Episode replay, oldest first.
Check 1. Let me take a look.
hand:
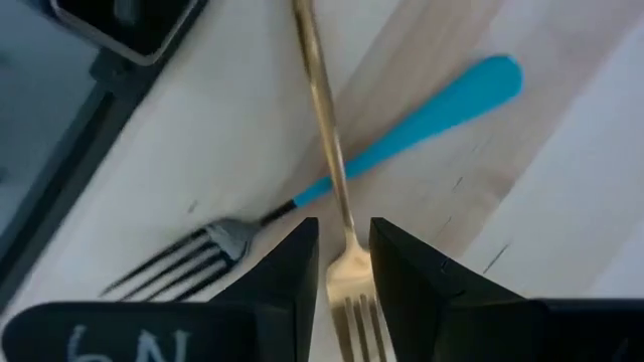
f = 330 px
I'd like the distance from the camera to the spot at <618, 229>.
12 centimetres
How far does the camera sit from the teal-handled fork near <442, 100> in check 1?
12 centimetres
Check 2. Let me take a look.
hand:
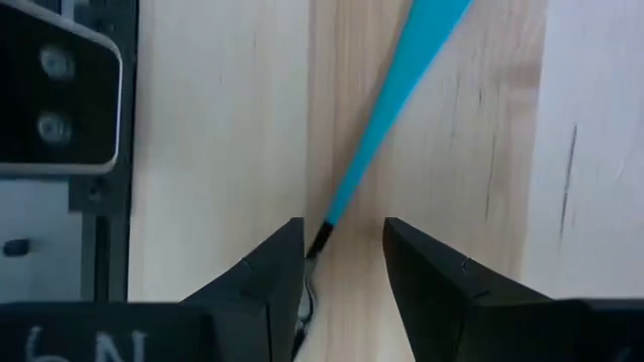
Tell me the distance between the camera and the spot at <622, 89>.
10 centimetres
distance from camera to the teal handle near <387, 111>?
11 centimetres
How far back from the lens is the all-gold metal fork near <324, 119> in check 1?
13 centimetres
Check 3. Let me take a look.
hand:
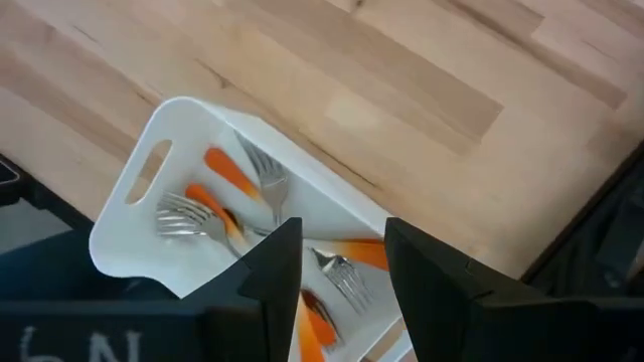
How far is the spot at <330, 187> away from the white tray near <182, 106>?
10 centimetres
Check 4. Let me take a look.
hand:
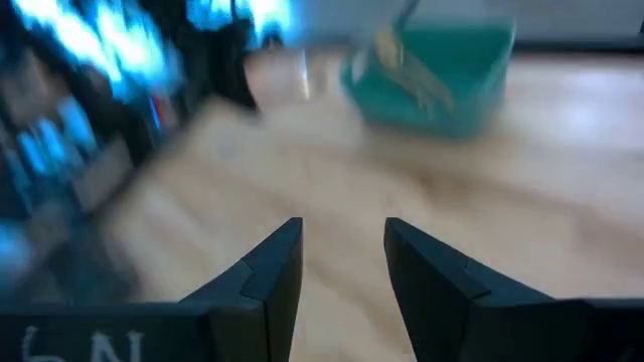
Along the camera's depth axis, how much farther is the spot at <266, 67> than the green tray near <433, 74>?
23 centimetres
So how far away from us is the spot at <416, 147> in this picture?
43 centimetres
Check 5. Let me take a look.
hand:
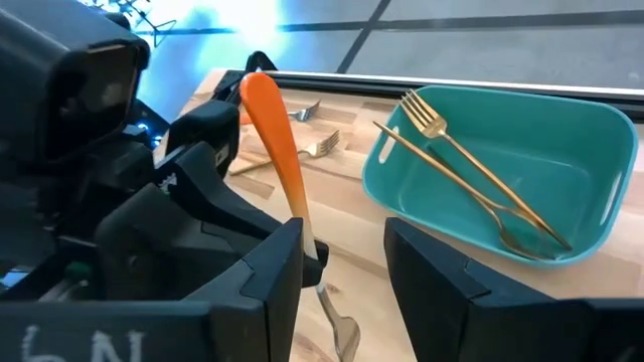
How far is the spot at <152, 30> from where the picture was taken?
364 centimetres
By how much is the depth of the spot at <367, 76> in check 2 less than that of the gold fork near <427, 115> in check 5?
25 centimetres
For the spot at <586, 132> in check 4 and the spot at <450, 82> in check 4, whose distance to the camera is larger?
the spot at <450, 82> in check 4
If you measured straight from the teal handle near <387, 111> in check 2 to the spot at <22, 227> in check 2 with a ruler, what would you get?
15 centimetres
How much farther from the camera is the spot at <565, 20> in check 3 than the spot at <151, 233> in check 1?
7 centimetres
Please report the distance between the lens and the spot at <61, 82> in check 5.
10 centimetres
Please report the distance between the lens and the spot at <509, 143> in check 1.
12 centimetres
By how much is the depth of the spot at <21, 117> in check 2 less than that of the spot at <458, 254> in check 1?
4 centimetres
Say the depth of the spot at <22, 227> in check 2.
13 centimetres
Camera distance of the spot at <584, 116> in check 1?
12 centimetres
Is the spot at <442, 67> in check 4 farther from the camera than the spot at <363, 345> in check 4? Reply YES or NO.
YES
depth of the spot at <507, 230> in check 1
12 centimetres
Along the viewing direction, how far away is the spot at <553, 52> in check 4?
43 centimetres
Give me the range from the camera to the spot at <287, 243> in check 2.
8 centimetres
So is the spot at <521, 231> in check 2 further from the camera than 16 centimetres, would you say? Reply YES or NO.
NO
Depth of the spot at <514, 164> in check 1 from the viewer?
12 centimetres
